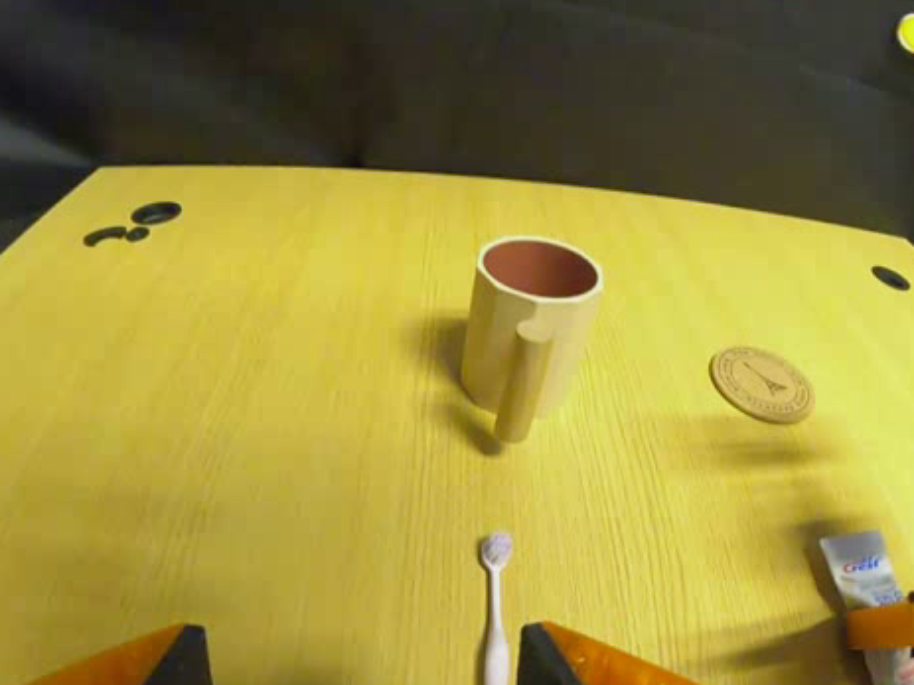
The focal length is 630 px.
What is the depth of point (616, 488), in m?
0.345
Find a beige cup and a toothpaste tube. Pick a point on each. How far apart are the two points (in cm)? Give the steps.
Beige cup: at (508, 376), depth: about 33.4 cm
Toothpaste tube: at (859, 557), depth: about 27.8 cm
Offset in the image plane: about 25.4 cm
Depth offset = 33.4 - 27.8 = 5.6 cm
Total distance = sqrt(offset in the image plane^2 + depth offset^2) = sqrt(25.4^2 + 5.6^2) = 26.0 cm
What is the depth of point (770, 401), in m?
0.402
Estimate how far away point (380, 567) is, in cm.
30.2
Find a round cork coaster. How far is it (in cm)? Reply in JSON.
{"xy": [755, 376], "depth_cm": 42.5}
